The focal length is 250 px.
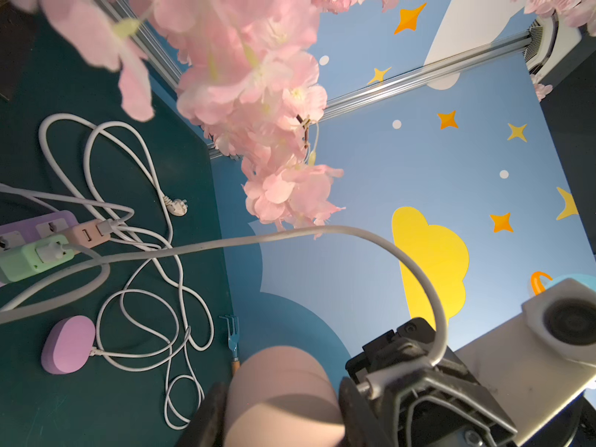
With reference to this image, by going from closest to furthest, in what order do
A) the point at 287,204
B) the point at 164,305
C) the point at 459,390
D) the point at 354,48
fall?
1. the point at 459,390
2. the point at 287,204
3. the point at 164,305
4. the point at 354,48

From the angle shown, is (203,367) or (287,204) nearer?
(287,204)

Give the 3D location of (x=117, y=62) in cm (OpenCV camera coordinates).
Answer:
(-5.5, -4.6, 7.6)

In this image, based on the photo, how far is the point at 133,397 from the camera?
0.329 metres

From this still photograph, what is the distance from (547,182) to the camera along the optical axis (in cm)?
68.9

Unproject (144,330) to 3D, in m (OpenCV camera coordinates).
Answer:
(-0.249, 0.162, 0.378)

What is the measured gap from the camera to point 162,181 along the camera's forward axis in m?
0.514

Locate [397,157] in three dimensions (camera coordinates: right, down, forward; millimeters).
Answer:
(280, -173, 752)

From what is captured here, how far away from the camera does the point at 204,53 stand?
9.6 centimetres

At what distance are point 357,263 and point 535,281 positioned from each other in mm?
427

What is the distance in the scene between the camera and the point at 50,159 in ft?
0.966

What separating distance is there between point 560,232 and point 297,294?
67.5cm

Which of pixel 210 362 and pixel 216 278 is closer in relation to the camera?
pixel 210 362

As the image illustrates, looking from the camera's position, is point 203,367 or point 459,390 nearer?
point 459,390

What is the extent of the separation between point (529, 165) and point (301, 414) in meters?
0.883

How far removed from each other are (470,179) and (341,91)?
418 millimetres

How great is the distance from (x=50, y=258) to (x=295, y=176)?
0.233 metres

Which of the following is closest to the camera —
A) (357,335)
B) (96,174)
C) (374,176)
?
(96,174)

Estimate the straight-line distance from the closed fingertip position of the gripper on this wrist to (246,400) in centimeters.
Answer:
2.2

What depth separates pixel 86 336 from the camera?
10.53 inches

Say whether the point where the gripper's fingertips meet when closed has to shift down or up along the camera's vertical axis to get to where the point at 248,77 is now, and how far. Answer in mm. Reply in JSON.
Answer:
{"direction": "up", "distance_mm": 106}

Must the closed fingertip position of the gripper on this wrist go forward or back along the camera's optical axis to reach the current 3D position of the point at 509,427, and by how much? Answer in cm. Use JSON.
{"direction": "forward", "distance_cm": 3.8}

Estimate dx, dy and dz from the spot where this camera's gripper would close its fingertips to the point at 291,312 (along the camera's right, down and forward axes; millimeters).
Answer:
(-16, 193, 638)

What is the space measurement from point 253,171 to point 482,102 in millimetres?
819

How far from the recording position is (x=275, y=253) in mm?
762

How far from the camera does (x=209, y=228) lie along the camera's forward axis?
2.210 ft

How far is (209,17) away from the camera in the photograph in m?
0.086
